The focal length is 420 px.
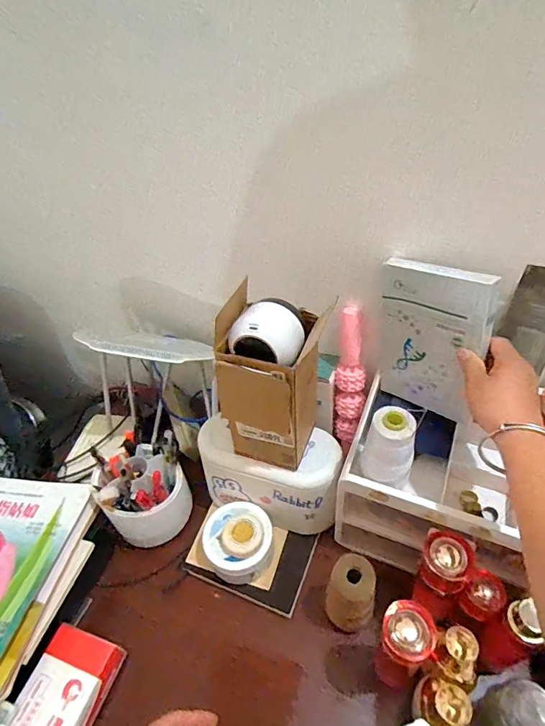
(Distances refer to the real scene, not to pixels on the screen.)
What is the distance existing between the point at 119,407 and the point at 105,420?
1.34 inches

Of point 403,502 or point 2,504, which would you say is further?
point 2,504

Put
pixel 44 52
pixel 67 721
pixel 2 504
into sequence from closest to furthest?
pixel 67 721
pixel 44 52
pixel 2 504

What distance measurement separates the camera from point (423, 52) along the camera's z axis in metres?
0.41

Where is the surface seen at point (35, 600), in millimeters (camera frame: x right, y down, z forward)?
(-284, 285, 504)

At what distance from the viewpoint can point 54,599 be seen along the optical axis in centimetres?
51.5

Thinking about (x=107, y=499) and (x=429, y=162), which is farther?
(x=107, y=499)

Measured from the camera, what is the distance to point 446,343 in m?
0.48

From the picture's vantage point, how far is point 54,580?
0.53 m

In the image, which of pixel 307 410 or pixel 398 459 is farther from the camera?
pixel 307 410

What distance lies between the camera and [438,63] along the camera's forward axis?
0.41 metres

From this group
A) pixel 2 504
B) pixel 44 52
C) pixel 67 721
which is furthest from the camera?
pixel 2 504

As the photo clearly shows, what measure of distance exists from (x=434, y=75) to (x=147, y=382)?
2.061 feet

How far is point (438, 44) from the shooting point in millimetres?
402

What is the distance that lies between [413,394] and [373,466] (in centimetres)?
11.6

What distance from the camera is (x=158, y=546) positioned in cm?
62.1

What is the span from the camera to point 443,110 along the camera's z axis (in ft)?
1.42

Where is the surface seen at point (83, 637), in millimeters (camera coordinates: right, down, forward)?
(-231, 335, 513)

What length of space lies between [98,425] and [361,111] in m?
0.65

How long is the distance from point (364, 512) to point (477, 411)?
205mm

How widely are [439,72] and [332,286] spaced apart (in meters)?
0.25

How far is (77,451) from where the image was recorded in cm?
73.1

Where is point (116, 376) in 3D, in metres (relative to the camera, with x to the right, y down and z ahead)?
(-0.273, 0.023, 0.736)
